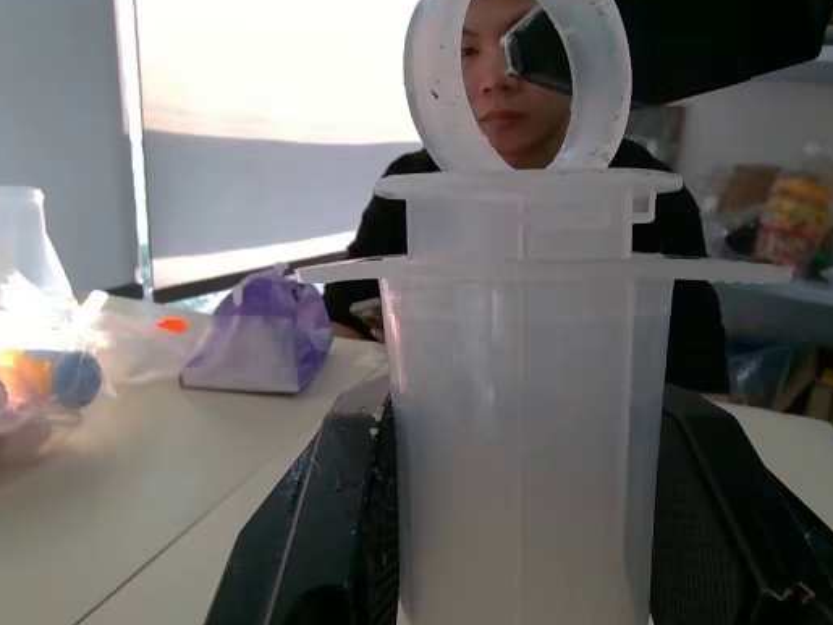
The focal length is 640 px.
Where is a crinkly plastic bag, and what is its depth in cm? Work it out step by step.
Pixel: (267, 340)
Opposite edges: (214, 315), (316, 372)
Apparent span = √((316 − 214)² + (372 − 315)²) = 117 px
Real span ≈ 9.7 cm
Depth = focal length × real span / apparent span = 640 × 9.7 / 117 = 53.1 cm
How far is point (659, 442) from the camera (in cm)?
8.1
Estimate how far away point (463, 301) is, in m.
0.073
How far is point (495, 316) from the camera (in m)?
0.072
